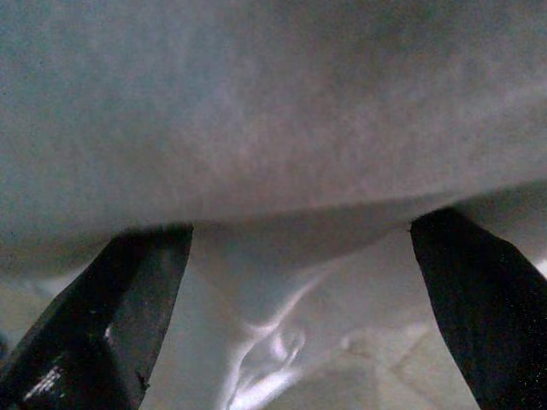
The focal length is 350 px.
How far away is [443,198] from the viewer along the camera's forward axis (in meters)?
0.07

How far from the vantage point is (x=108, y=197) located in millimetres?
66

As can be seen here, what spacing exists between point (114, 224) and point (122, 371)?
0.092 ft

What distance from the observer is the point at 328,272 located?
0.332ft

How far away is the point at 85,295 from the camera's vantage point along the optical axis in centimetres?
6.2

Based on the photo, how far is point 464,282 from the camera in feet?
0.24

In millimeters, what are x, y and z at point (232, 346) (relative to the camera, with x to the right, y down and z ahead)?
(-14, 51, 121)

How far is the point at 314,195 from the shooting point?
66 mm

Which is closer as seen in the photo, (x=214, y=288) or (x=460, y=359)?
(x=460, y=359)

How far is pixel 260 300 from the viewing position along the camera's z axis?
0.11 m

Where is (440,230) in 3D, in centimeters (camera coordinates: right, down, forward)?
(3.7, 0.6, 7.6)

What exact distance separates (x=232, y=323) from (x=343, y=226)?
0.06 m

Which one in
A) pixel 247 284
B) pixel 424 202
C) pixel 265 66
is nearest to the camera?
pixel 265 66

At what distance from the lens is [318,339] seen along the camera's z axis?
126 mm

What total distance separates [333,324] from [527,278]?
0.07 m

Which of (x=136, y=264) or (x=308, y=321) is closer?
(x=136, y=264)

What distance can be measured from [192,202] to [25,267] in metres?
0.05

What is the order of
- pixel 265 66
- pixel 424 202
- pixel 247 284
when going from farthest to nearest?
pixel 247 284
pixel 424 202
pixel 265 66

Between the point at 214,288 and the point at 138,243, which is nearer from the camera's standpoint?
the point at 138,243

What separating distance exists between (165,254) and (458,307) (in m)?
0.06

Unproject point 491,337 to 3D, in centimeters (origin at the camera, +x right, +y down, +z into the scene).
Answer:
(4.2, 2.6, 6.6)

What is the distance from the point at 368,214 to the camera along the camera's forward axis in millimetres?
74
